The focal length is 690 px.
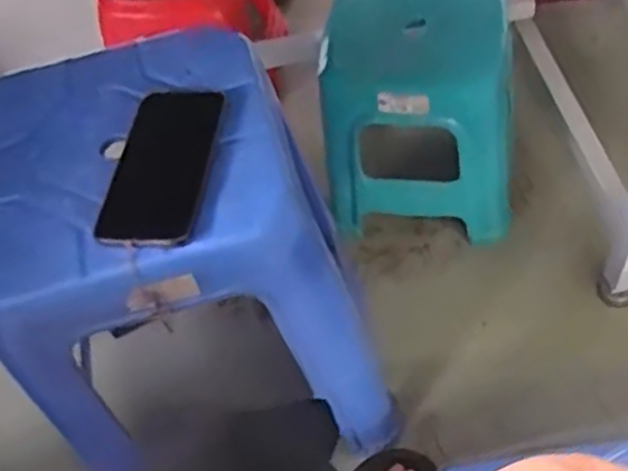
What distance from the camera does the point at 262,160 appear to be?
60.5cm

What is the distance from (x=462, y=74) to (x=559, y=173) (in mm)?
270

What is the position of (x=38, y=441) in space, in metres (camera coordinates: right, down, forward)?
(-0.387, 0.297, 1.037)

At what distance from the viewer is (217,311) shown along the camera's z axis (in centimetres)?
104.2

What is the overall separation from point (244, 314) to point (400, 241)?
0.845 feet

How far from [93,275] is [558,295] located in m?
0.636

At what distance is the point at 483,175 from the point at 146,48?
45.3cm

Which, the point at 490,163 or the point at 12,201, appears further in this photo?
the point at 490,163

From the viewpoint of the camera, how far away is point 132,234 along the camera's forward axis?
574mm

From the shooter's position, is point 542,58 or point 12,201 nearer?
point 12,201

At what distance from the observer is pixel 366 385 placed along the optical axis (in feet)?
2.481

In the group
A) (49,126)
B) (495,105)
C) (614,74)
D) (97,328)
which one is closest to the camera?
(97,328)

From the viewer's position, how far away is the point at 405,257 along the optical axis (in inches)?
41.01

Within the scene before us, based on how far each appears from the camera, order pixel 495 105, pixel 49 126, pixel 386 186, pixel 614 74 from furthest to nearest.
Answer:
pixel 614 74
pixel 386 186
pixel 495 105
pixel 49 126

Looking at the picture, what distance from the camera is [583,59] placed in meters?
1.211

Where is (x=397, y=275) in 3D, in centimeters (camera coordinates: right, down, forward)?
(12.7, 6.1, 102.9)

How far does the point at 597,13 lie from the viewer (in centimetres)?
115.1

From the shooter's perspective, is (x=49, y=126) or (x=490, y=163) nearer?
(x=49, y=126)

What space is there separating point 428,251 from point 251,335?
0.295 meters

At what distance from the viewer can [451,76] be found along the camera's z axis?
883mm

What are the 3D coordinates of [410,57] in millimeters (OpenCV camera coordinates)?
(127, -226, 913)

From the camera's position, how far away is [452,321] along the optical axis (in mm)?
972

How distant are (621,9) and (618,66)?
104 millimetres
